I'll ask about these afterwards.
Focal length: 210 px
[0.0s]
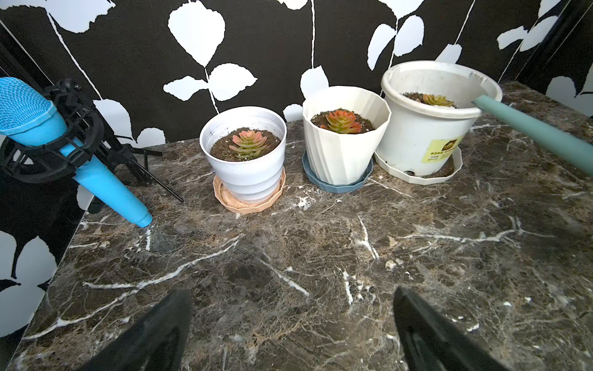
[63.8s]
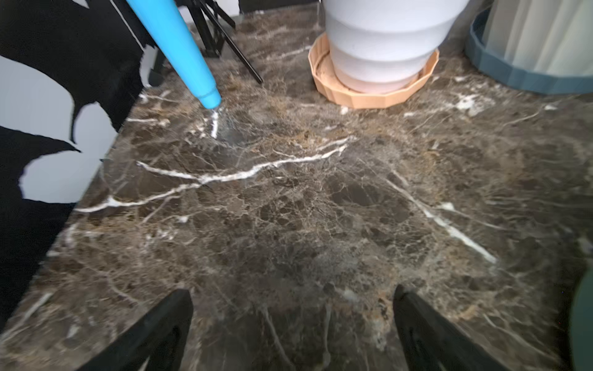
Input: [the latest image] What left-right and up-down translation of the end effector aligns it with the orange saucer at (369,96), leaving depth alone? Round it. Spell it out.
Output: right eight centimetres, then up six centimetres
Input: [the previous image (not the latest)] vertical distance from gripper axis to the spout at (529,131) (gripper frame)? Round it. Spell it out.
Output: up three centimetres
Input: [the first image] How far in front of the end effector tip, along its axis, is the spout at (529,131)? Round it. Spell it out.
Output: seventeen centimetres
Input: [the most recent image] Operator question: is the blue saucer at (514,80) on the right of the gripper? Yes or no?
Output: yes
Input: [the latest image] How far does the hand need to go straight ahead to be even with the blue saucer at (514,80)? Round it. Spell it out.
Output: sixteen centimetres
